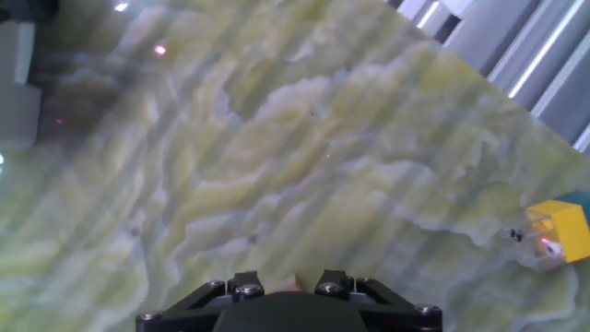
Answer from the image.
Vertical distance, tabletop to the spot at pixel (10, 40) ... 1.7 inches
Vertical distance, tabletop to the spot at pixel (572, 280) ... 0.0 inches
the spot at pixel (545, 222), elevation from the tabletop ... 1.1 inches
